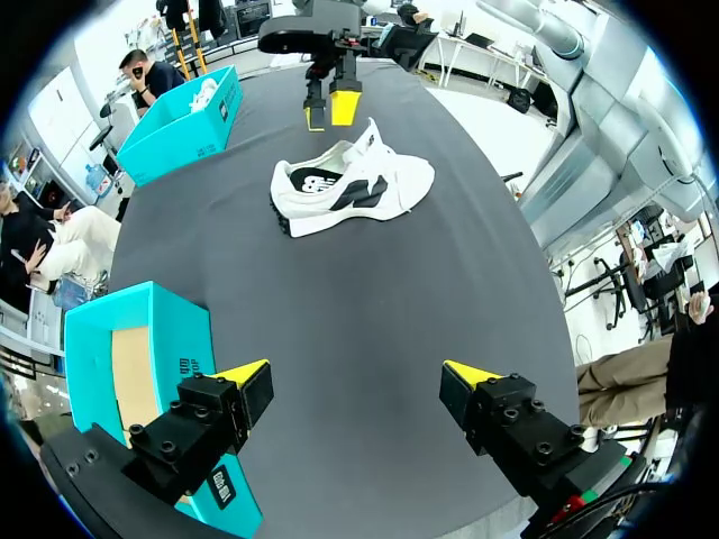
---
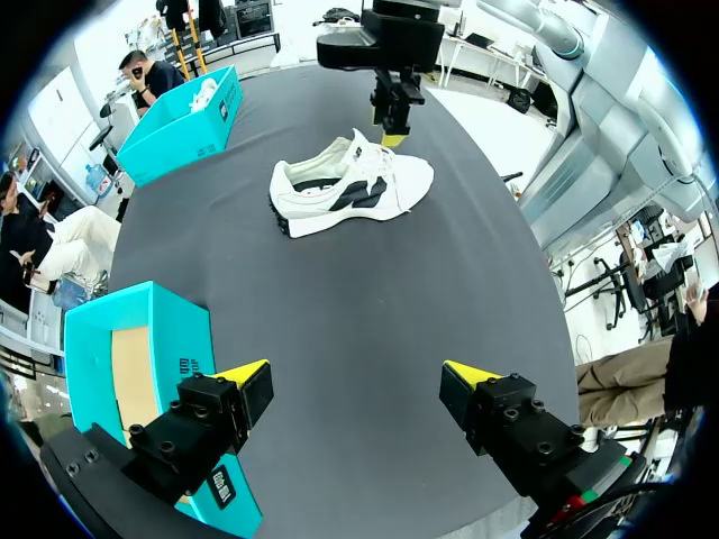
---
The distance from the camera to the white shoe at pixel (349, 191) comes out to 332 mm.
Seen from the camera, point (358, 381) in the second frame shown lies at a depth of 305 mm.
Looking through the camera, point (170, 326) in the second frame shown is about 212 mm away.
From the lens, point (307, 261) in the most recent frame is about 365 mm away.
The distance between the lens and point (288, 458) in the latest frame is 254 mm.
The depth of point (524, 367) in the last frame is 317 mm.
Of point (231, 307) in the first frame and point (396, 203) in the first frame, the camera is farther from point (396, 203) in the first frame.
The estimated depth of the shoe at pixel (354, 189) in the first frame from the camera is 332 mm.
